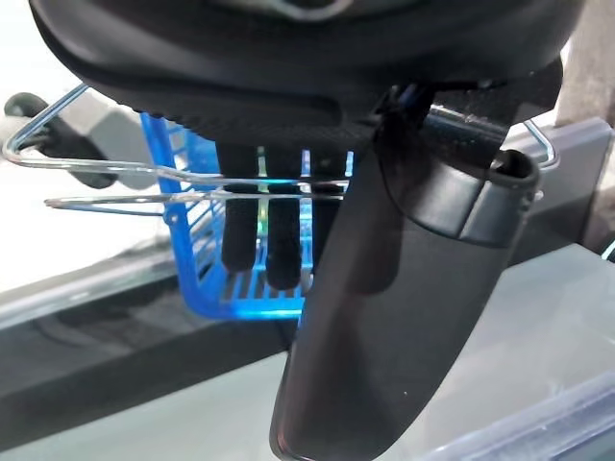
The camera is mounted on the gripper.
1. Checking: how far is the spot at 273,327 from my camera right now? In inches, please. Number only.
26
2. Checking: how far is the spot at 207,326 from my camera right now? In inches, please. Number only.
24
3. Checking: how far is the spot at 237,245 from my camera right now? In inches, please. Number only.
7
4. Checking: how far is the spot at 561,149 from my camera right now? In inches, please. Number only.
24
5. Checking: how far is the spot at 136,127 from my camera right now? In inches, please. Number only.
22
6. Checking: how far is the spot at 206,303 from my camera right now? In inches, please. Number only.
14
